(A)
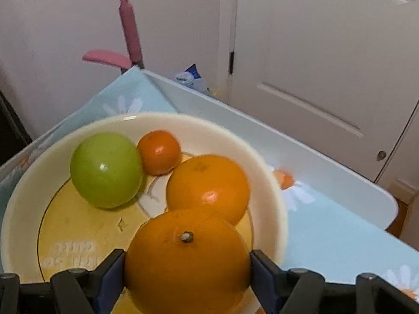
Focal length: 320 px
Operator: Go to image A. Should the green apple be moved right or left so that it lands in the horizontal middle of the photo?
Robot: right
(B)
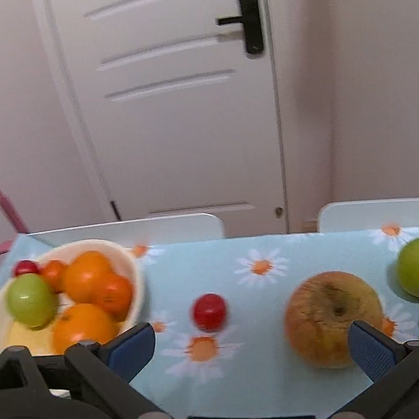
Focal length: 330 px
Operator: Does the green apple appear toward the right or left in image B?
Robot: left
